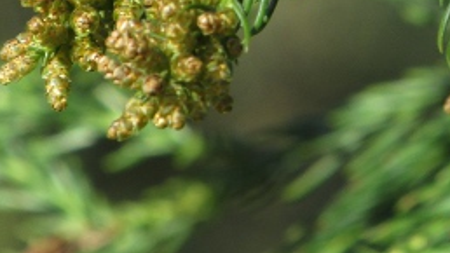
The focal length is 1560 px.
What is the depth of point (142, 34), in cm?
19.6
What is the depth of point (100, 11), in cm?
20.6
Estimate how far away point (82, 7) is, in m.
0.20
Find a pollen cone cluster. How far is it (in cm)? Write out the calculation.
Location: (129, 42)
Opposite edges: (27, 27), (234, 60)
Size in pixels = sqrt((234 - 27)^2 + (60 - 27)^2) = 210 px
Real size ≈ 2.7 cm
Distance from the camera = focal length * real size / size in pixels = 1560 * 2.7 / 210 = 20.1 cm
